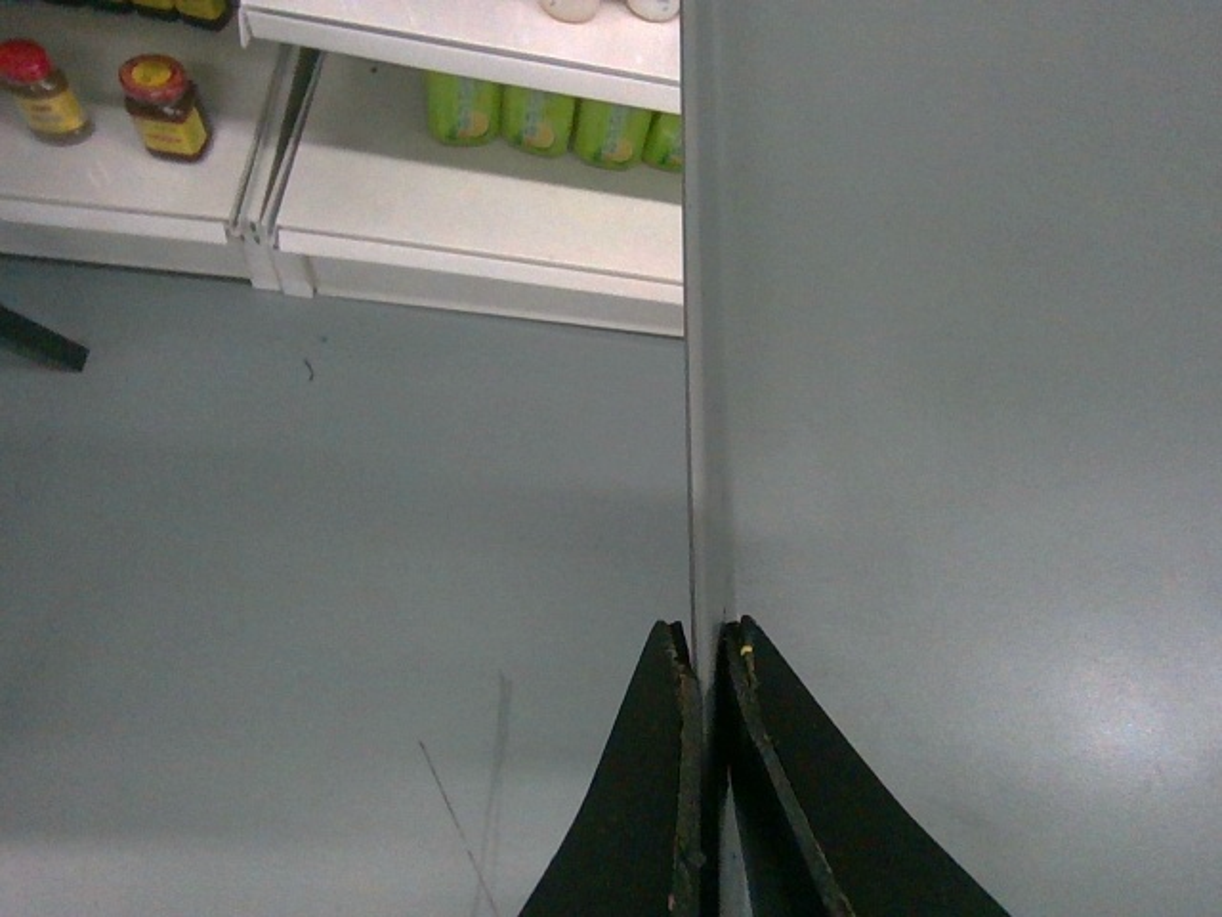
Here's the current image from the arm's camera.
Seen from the camera, the jar located at (163, 100) lies at a depth of 874 millimeters.
The jar located at (163, 100) is roughly 75 millimeters across.
